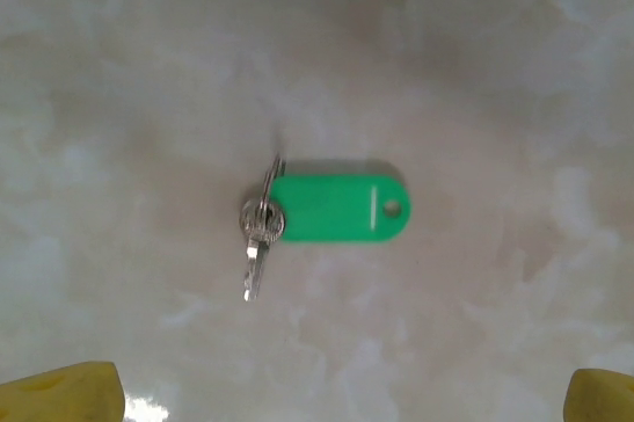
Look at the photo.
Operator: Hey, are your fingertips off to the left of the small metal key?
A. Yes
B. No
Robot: B
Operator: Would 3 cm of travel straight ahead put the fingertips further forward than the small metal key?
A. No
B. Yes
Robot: A
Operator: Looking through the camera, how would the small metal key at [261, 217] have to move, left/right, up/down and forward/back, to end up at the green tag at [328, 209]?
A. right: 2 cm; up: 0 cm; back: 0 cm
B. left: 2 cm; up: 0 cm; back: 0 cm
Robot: A
